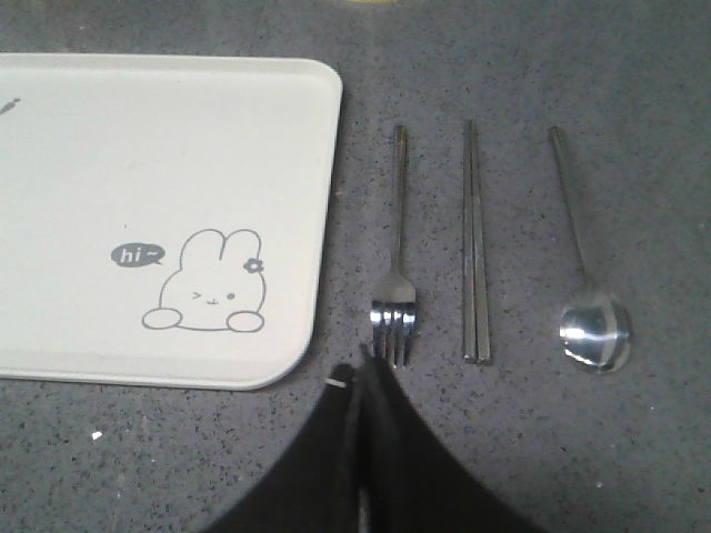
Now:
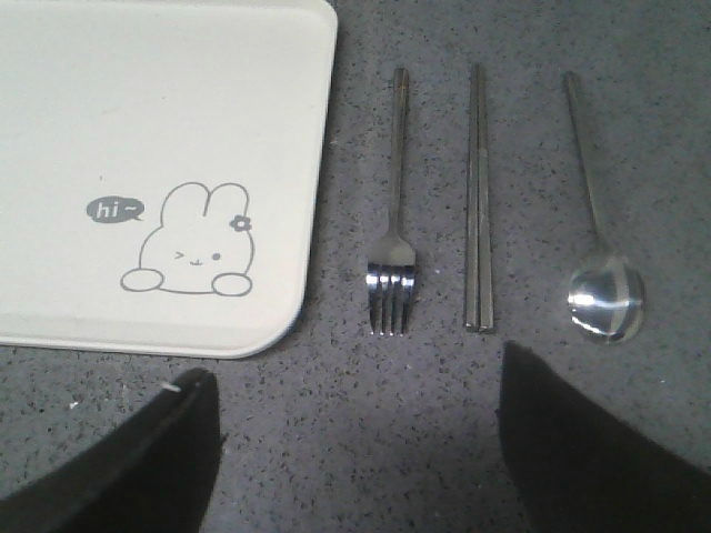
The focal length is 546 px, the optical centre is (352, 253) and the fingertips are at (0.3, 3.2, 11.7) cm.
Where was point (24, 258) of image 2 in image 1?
[53, 299]
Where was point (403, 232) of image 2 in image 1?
[405, 272]
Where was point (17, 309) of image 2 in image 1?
[45, 346]
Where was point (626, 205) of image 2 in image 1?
[611, 246]
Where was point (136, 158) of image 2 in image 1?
[157, 208]
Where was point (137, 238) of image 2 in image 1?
[157, 280]
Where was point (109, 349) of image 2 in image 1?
[130, 382]
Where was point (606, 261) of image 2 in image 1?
[594, 297]
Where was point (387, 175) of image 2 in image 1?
[389, 221]
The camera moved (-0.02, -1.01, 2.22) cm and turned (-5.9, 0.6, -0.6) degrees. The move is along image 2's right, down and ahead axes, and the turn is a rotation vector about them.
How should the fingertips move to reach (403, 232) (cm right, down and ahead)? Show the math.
Match in image 1: (405, 272)
Lens distortion: small
Corrected for the turn = (405, 272) rotated by (5.9, -0.6, 0.6) degrees = (399, 216)
Shift in y = 216 - 232 = -16 px
Pixels from centre = 216 - 253 = -37 px
Depth = (focal length * move down - pixels from centre * move ahead) / shift = (546 * (-1.01) - (-37) * 2.22) / (-16) = (-551.46 - (-82.14)) / (-16) = -469.32 / (-16) = 29.3 cm
Right of the camera = (x - centre x) * depth / focal length = (403 - 352) * 29.3 / 546 = 2.7 cm
Down from the camera = (y - centre y) * depth / focal length = (232 - 253) * 29.3 / 546 = -1.1 cm
Offset = (right, down, depth) - fingertips = (2.7, -1.1, 29.3) - (0.3, 3.2, 11.7) = (2.4, -4.3, 17.6) cm
If I closed now, would that point be between the fingertips? no
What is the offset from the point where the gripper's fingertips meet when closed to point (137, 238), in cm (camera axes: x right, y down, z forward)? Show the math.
Match in image 1: (157, 280)
Lens distortion: small
Corrected for the turn = (157, 280) rotated by (5.9, -0.6, 0.6) degrees = (150, 222)
Shift in y = 222 - 238 = -16 px
Pixels from centre = 222 - 253 = -31 px
Depth = (focal length * move down - pixels from centre * move ahead) / shift = (546 * (-1.01) - (-31) * 2.22) / (-16) = (-551.46 - (-68.82)) / (-16) = -482.64 / (-16) = 30.2 cm
Right of the camera = (x - centre x) * depth / focal length = (137 - 352) * 30.2 / 546 = -11.9 cm
Down from the camera = (y - centre y) * depth / focal length = (238 - 253) * 30.2 / 546 = -0.8 cm
Offset = (right, down, depth) - fingertips = (-11.9, -0.8, 30.2) - (0.3, 3.2, 11.7) = (-12.2, -4.0, 18.5) cm
If I closed now, would that point be between the fingertips? no
